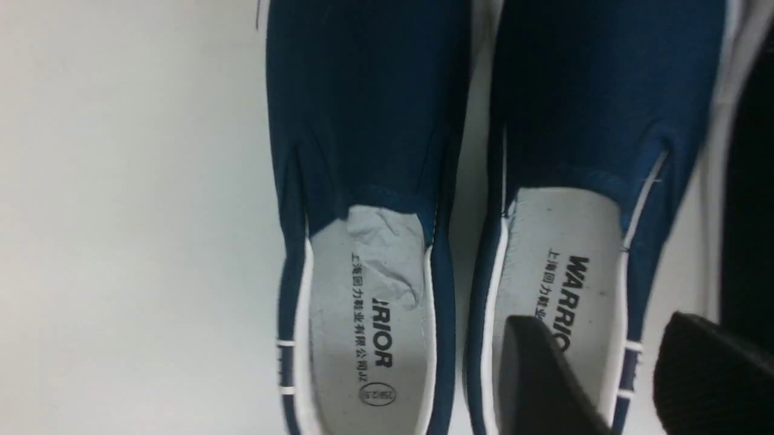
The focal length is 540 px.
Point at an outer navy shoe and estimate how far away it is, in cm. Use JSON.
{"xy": [606, 62], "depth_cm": 18.5}
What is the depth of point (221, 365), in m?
0.29
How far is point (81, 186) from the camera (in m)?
0.29
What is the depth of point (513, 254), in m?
0.25
